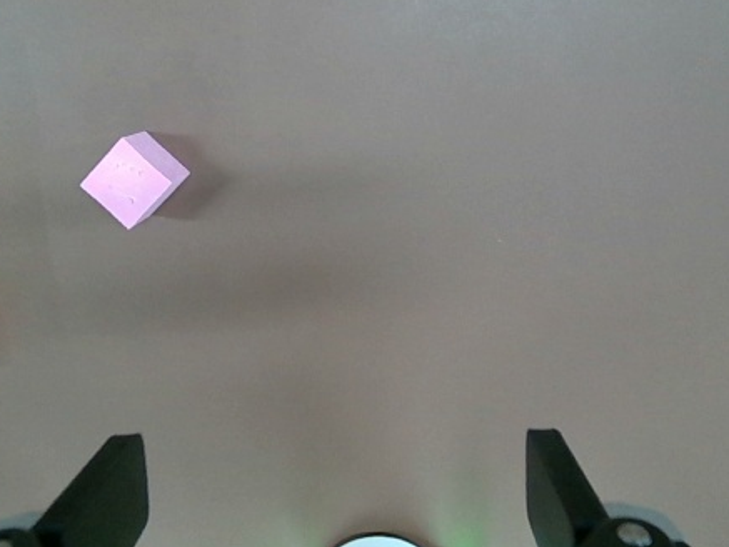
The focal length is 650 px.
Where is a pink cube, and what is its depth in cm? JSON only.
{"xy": [139, 172], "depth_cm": 58.2}
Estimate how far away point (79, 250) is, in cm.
66.1
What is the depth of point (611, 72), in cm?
61.6
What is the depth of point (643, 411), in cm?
69.3
